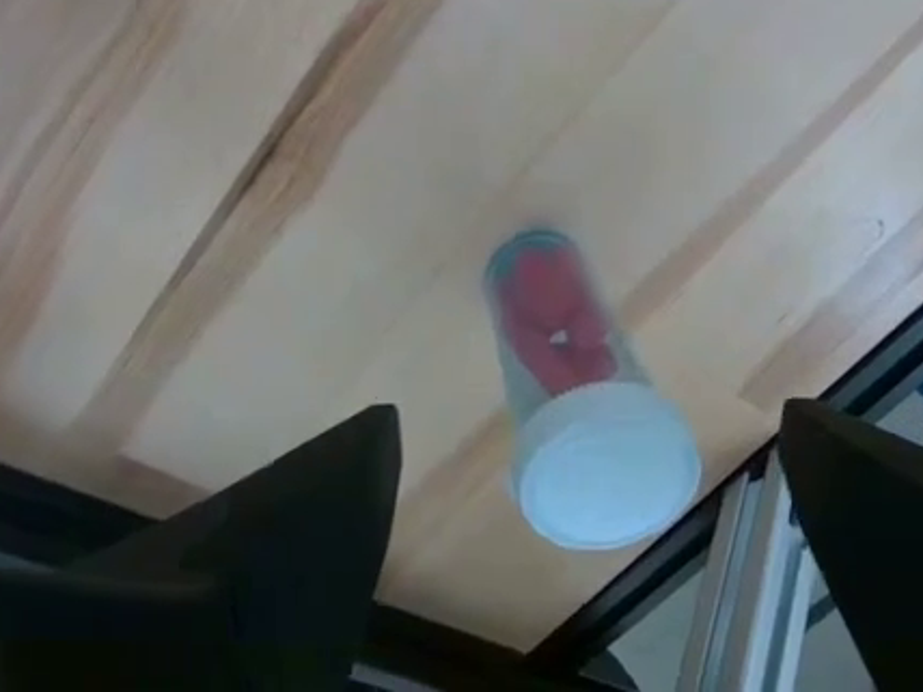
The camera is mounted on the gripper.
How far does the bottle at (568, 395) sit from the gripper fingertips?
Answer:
My estimate: 0.012m.
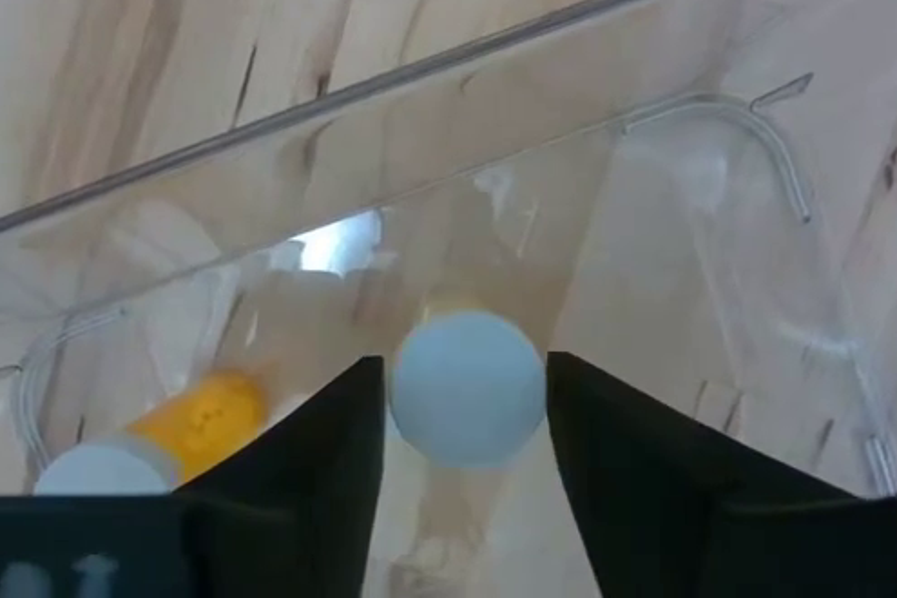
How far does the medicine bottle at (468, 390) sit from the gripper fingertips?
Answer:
My estimate: 0.010m.
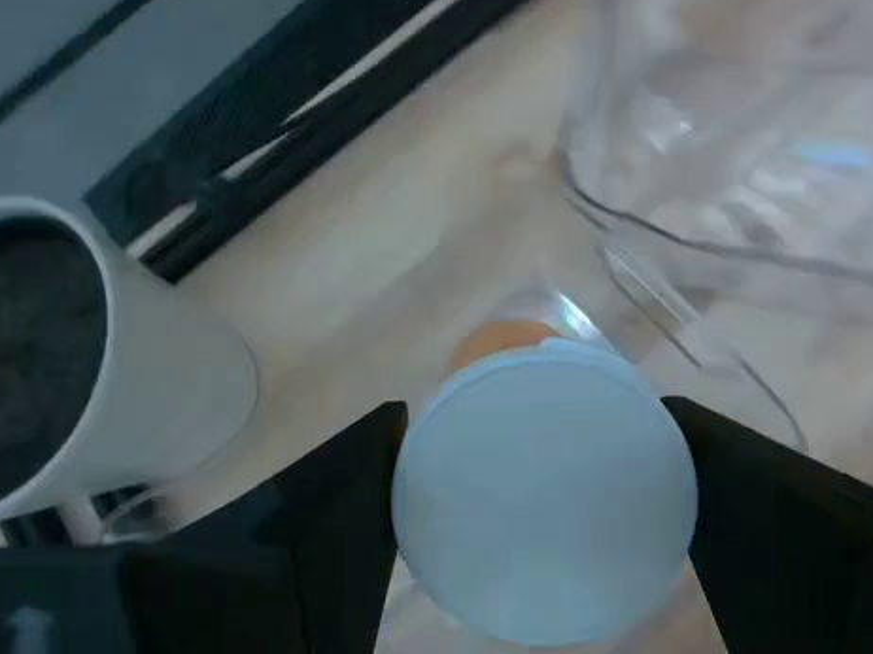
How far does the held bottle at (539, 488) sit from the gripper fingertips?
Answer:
My estimate: 0.026m.
